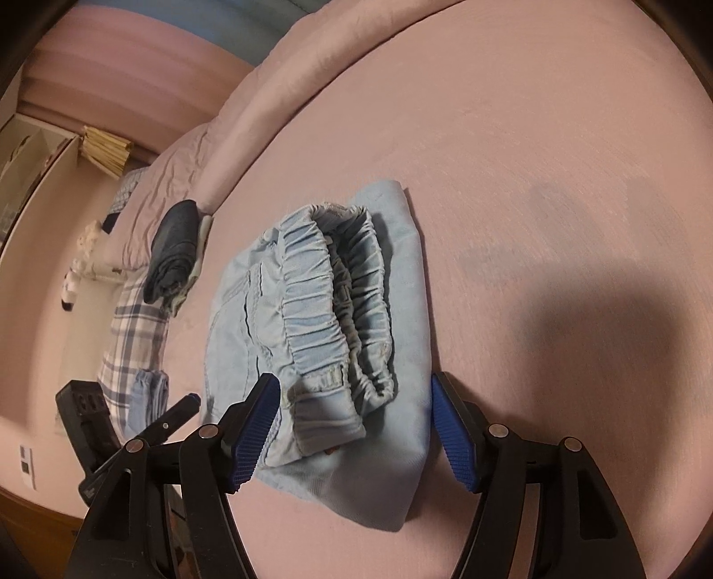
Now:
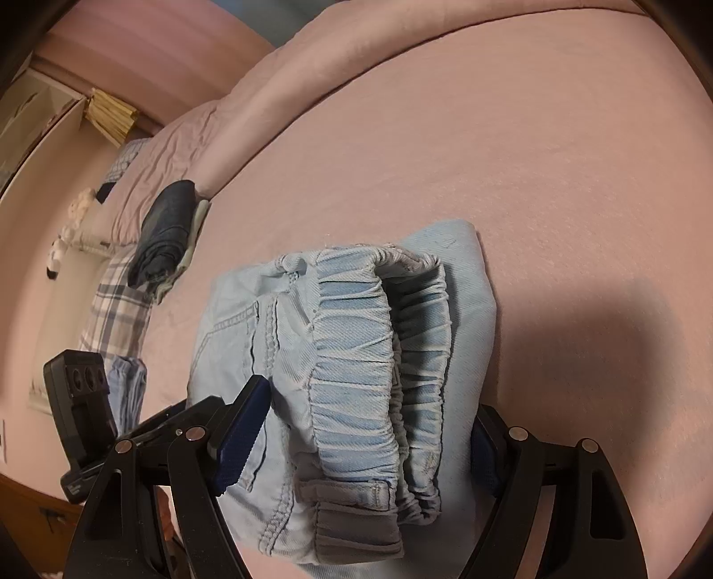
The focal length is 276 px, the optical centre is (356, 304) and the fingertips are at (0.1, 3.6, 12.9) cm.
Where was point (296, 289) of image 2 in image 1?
[273, 250]
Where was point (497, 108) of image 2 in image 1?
[427, 90]
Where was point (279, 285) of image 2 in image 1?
[264, 255]
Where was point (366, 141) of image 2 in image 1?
[335, 139]
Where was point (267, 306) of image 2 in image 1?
[255, 269]
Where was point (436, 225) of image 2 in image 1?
[368, 186]
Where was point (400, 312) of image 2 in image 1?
[349, 253]
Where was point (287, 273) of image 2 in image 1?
[268, 244]
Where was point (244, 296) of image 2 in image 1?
[242, 273]
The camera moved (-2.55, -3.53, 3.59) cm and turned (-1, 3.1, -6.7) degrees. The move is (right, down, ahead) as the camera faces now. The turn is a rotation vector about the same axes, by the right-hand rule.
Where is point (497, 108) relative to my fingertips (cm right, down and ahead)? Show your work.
In image 1: (427, 90)
Lens distortion: too large to triangulate
Estimated depth: about 12.5 cm
Right of the camera: about 9.1 cm
Down from the camera: about -12.6 cm
Offset = (right, down, depth) - fingertips = (9.1, -12.6, 12.5) - (0.1, 3.6, 12.9) = (9.0, -16.2, -0.4) cm
If I closed now, would that point be between the fingertips? no
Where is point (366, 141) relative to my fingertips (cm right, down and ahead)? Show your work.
In image 1: (335, 139)
Lens distortion: too large to triangulate
Estimated depth: about 20.3 cm
Right of the camera: about 0.9 cm
Down from the camera: about -13.8 cm
Offset = (right, down, depth) - fingertips = (0.9, -13.8, 20.3) - (0.1, 3.6, 12.9) = (0.8, -17.4, 7.4) cm
If I closed now, would that point be between the fingertips? no
